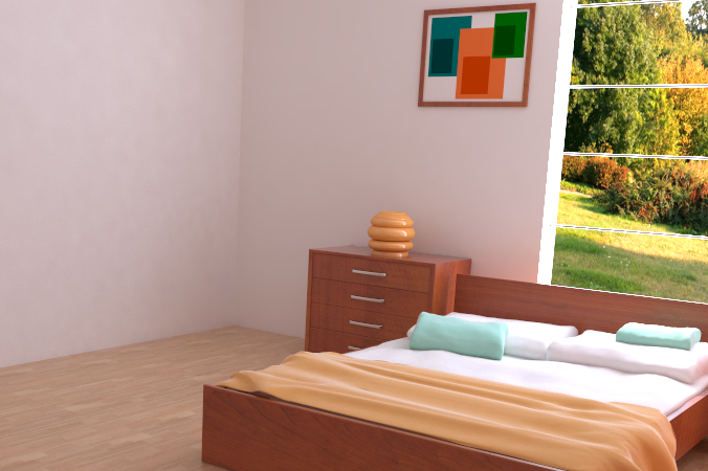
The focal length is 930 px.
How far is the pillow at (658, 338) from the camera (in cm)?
410.4
